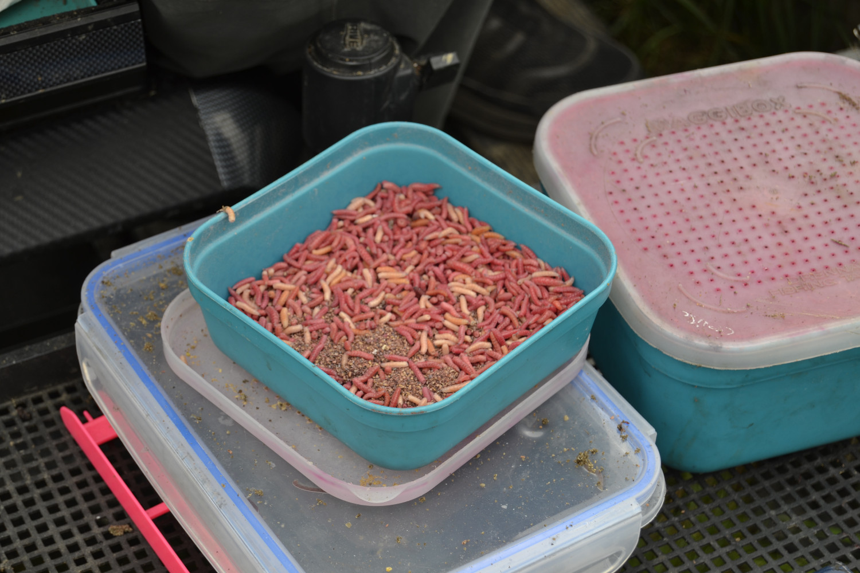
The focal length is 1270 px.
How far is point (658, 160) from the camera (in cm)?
54.3
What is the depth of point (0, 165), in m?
0.53
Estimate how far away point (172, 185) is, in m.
0.56
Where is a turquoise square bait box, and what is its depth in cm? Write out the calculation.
Pixel: (315, 209)
Endpoints: (187, 274), (607, 287)
Size in pixels = √((607 − 187)² + (287 − 274)²) = 420 px
True size ≈ 16.5 cm
Depth = focal length × true size ÷ size in pixels = 1270 × 16.5 ÷ 420 = 49.9 cm
